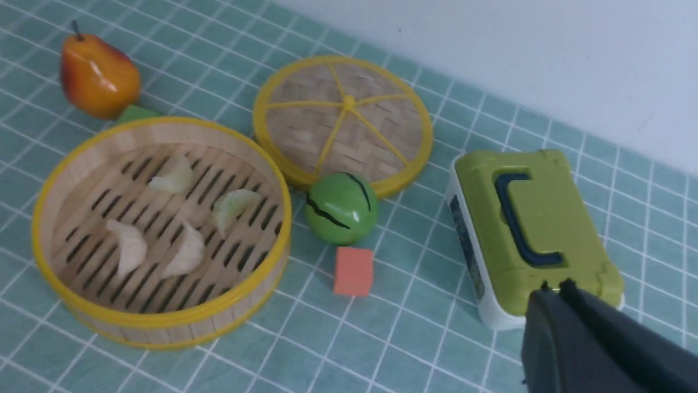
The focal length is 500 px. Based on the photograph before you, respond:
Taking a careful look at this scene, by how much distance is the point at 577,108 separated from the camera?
2.161 feet

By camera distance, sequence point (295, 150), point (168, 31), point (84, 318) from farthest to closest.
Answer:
point (168, 31), point (295, 150), point (84, 318)

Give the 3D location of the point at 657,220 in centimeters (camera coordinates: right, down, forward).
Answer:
(38.3, 2.9, 61.5)

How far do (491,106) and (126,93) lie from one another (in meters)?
0.46

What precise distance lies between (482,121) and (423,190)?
0.15 m

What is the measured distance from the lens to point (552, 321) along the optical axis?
94 mm

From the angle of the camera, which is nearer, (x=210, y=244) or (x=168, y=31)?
(x=210, y=244)

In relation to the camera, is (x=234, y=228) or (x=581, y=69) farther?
(x=581, y=69)

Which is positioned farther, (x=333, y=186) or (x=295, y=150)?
(x=295, y=150)

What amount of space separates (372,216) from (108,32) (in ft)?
1.50

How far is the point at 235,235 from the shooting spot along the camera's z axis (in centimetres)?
48.9

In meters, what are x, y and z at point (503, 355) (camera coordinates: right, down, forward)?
(0.154, 0.159, 0.495)

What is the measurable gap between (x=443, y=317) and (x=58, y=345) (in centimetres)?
36.3

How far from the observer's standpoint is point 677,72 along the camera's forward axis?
0.57 metres

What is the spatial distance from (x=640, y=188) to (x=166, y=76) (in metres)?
0.63

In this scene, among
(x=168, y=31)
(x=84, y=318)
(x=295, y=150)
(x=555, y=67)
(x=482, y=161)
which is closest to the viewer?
(x=84, y=318)

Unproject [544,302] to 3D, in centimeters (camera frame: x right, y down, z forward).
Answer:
(3.9, 2.1, 10.0)

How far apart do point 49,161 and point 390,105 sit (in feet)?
1.31

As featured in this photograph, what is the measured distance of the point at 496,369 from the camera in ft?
1.59

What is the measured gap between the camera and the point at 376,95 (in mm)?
641

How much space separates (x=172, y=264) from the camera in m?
0.47

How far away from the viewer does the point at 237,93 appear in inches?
25.58

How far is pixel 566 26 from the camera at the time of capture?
578 mm
